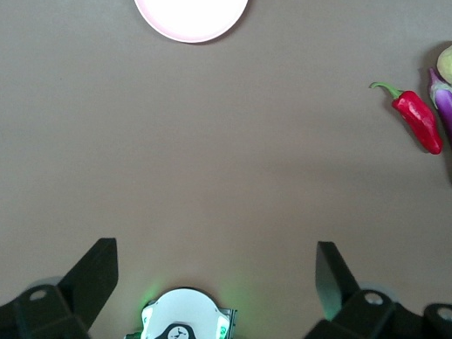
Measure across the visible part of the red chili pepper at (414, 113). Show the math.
Physical size ≈ 14.8 cm
Opposite edges: (388, 84), (442, 144)
Size in the image = √((442 - 388)² + (144 - 84)²) = 81 px
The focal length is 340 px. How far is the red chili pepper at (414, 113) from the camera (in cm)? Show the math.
Distance = focal length × physical size / size in the image = 340 × 14.8 / 81 = 62.1 cm
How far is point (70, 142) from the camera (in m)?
0.649
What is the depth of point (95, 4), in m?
0.588
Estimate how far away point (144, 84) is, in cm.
61.8
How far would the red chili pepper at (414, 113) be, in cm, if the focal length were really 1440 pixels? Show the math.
Distance = focal length × physical size / size in the image = 1440 × 14.8 / 81 = 263.1 cm
